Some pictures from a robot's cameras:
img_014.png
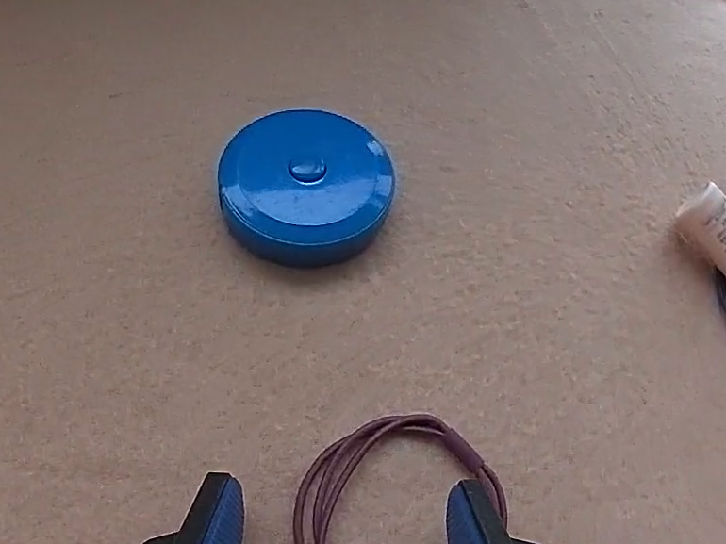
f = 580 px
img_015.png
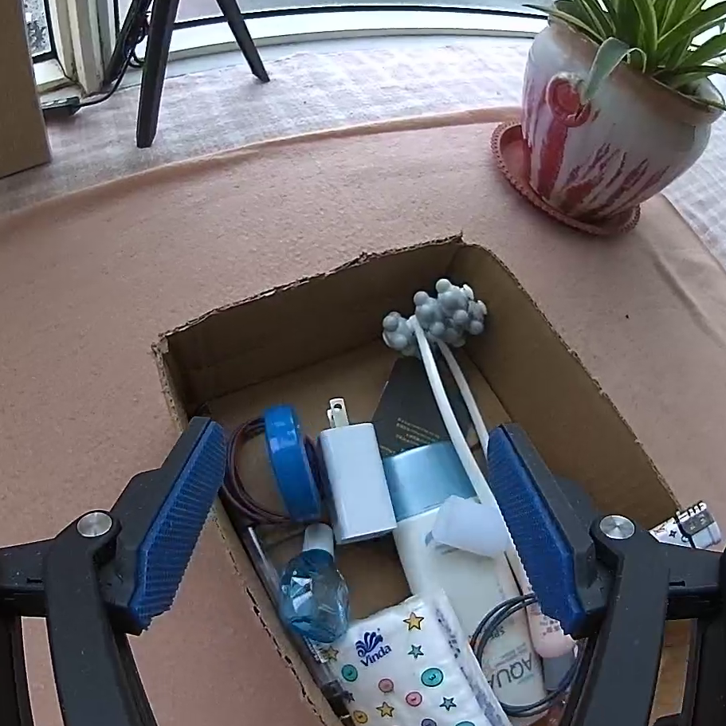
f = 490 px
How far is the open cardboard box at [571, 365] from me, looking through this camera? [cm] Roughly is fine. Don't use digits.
twenty-one centimetres
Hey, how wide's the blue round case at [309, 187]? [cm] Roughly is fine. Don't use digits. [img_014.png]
five centimetres
